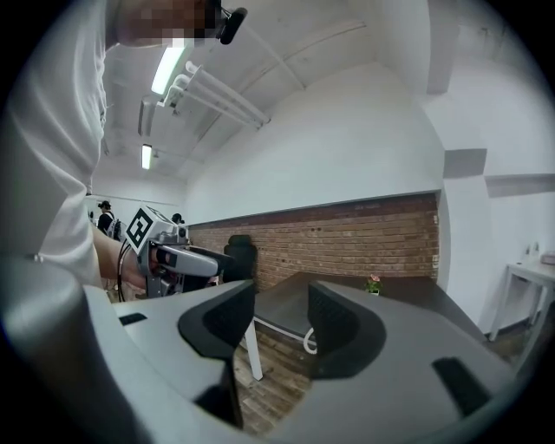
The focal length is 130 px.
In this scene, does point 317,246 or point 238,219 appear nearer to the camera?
point 317,246

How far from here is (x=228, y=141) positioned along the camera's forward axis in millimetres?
2386

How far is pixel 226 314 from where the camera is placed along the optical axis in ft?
0.205

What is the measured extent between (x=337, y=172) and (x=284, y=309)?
1128 mm

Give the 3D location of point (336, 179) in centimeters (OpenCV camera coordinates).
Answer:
(49.1, -33.6, 108.2)

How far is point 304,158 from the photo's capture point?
4.223ft

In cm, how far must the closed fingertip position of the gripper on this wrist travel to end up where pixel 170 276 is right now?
21.2

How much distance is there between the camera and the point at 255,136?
1.840m

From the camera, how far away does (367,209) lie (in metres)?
1.025

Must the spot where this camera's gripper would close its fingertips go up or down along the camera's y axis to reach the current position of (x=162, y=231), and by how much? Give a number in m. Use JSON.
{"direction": "up", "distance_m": 0.030}

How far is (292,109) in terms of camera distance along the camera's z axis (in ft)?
4.725

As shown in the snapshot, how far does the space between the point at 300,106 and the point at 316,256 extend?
1.825 meters

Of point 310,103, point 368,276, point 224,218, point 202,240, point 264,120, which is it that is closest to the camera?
point 368,276

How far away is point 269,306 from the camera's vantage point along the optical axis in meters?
0.710

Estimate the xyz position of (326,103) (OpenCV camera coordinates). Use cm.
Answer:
(51.9, -129.0, 115.3)

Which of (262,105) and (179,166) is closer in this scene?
(262,105)

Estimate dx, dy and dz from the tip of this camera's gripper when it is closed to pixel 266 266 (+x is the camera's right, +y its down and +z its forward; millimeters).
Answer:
(-174, 590, 1555)

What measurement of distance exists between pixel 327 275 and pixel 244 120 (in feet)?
7.526

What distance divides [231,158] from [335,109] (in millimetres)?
1831

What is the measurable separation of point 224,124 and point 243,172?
114.4 centimetres

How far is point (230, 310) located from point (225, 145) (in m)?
3.107

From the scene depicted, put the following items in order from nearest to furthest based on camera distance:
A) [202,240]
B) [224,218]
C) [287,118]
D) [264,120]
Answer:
[287,118]
[264,120]
[224,218]
[202,240]

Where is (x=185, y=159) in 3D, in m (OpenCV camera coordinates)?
(-2.574, -1.592, 2.910)

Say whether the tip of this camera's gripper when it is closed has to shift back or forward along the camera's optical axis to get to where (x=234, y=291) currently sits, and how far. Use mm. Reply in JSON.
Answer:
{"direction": "back", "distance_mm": 32}

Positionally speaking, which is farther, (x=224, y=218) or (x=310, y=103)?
(x=224, y=218)

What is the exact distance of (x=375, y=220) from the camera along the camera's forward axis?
975mm

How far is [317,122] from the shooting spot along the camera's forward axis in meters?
1.213
